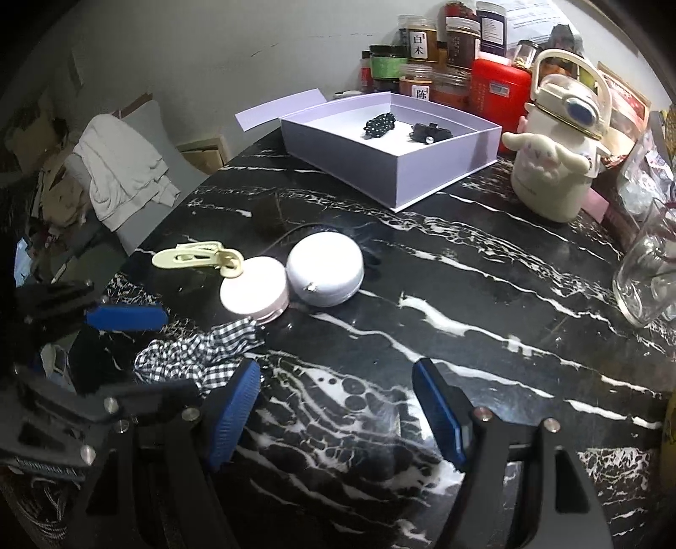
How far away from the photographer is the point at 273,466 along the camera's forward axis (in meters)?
0.123

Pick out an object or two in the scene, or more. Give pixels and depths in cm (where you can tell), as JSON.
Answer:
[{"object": "cream character kettle", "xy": [554, 168]}, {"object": "glass mug", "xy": [646, 278]}, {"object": "red container", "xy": [499, 88]}, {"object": "open lilac box", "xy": [397, 178], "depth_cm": 20.5}]

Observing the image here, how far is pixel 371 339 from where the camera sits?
16.5 centimetres

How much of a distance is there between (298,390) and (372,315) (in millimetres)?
70

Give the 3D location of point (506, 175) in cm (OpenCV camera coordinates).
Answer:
(23.2, -15.8, 27.1)

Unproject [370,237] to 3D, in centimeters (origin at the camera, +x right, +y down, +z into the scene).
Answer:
(3.0, -4.8, 22.0)

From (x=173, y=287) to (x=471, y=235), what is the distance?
283 millimetres

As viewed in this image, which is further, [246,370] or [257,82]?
[257,82]

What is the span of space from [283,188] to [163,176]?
2.532ft

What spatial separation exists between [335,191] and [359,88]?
46.9 centimetres

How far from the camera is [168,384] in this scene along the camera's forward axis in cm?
10.1

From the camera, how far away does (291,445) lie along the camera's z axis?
0.427 ft

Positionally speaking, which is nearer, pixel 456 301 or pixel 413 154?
pixel 456 301

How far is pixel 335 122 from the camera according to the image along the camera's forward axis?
354 mm

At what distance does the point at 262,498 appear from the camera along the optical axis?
0.111 metres

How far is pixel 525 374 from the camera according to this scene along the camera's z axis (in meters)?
0.133

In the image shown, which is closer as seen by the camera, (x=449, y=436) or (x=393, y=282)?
(x=449, y=436)

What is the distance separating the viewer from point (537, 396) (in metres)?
0.122
